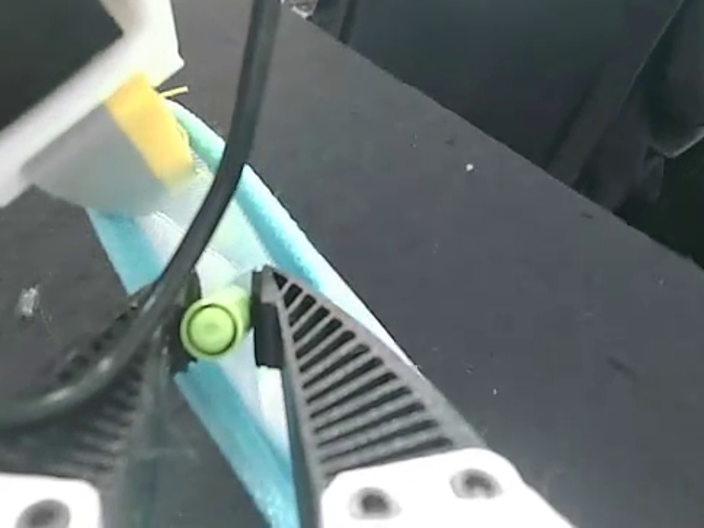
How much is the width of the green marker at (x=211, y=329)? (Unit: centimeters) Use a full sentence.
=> The physical width of the green marker at (x=211, y=329) comes out to 1.4 cm.
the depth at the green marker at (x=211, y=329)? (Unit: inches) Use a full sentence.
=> The camera sees the green marker at (x=211, y=329) at a depth of 4.8 in.
